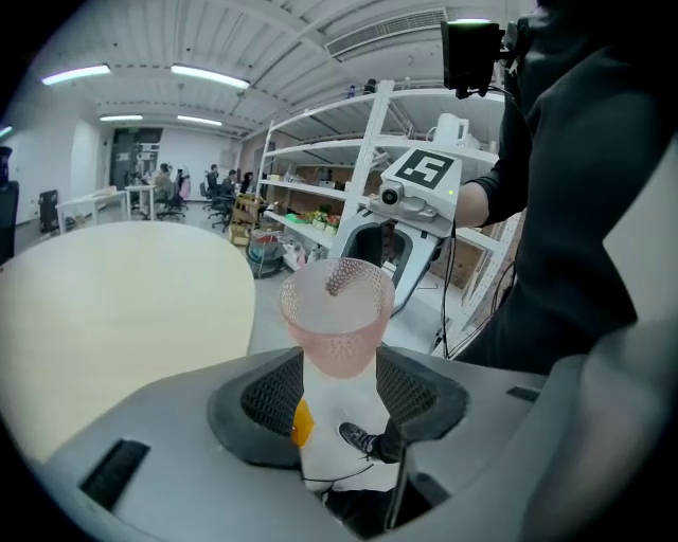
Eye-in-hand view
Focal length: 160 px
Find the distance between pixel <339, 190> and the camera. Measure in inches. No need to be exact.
52 in

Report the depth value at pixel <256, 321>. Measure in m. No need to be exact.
1.09 m

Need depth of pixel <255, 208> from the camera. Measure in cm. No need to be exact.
222 cm

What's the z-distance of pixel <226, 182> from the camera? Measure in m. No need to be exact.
2.94 m

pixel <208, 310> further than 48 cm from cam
No

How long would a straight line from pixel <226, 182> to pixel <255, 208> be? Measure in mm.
1812 mm

